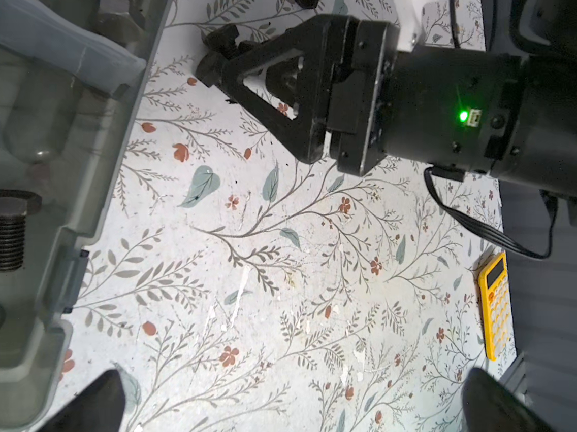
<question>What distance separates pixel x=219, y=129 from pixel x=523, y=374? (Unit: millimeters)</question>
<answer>About 709mm.</answer>
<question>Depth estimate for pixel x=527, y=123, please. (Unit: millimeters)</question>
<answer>About 147mm.</answer>
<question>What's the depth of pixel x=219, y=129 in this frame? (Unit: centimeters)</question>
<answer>About 24.5cm.</answer>
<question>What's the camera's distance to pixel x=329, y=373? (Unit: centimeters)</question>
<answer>About 31.7cm.</answer>
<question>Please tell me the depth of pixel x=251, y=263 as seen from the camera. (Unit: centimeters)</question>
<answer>About 26.3cm.</answer>
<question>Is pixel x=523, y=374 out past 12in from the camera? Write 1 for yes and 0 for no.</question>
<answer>1</answer>
